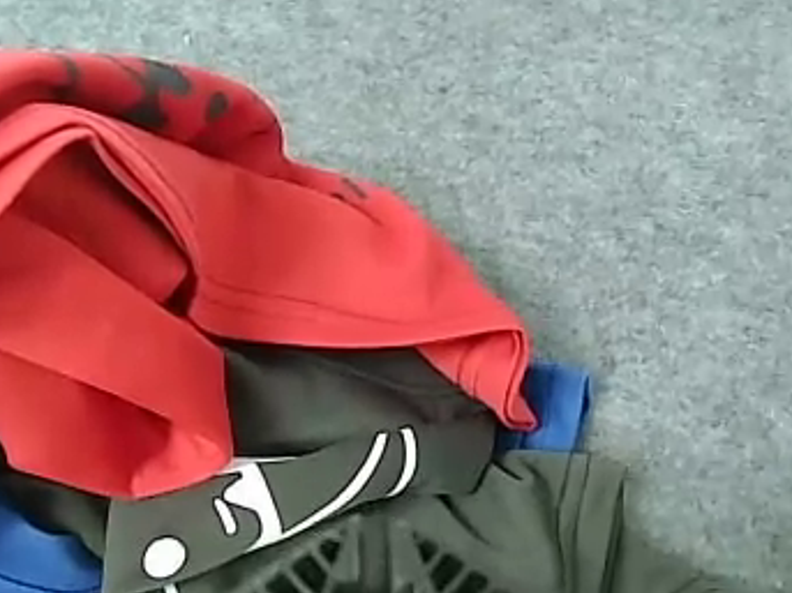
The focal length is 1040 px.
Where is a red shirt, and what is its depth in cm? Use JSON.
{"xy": [47, 231], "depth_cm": 22.3}
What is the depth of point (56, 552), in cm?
27.1
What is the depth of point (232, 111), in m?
0.292
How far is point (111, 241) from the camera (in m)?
0.240
